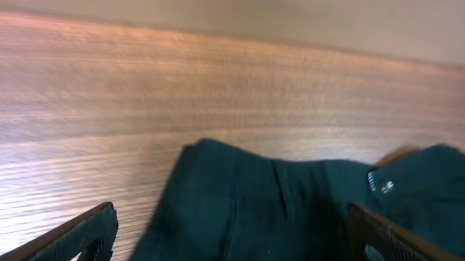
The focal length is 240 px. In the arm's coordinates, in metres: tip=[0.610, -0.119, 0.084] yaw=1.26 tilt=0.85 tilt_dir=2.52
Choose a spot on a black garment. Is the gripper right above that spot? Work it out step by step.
Black garment: pixel (251, 207)
Where the gripper would land: (192, 214)
Offset right in the image ≈ 0.047 m
Offset up in the image ≈ 0.005 m
Image right, in the arm's axes = (cos(yaw), sin(yaw)) = (cos(1.26), sin(1.26)) = (0.306, 0.952)
Image up, in the arm's axes = (-sin(yaw), cos(yaw)) = (-0.952, 0.306)
Move = offset right × image right + offset up × image up = 0.047 × (0.306, 0.952) + 0.005 × (-0.952, 0.306) = (0.010, 0.046) m
New position = tip + move = (0.610, -0.119) + (0.010, 0.046) = (0.620, -0.073) m
Length of the move = √(0.010² + 0.046²) = 0.047 m
Lined up (within 0.02 m)? 0.047 ≥ 0.02, so no
